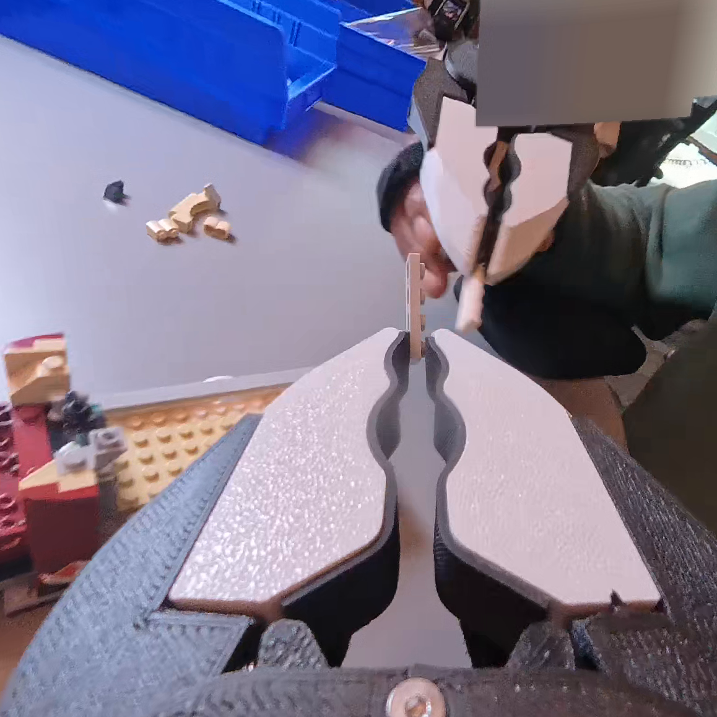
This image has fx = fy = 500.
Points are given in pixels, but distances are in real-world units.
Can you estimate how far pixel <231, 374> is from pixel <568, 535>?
22 cm
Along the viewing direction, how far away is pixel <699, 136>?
427 cm
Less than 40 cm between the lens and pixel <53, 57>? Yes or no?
no
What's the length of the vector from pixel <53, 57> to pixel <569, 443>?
57 cm
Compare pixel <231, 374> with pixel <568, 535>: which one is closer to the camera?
pixel <568, 535>
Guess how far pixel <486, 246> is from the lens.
19 cm
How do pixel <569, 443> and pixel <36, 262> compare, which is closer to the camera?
pixel <569, 443>
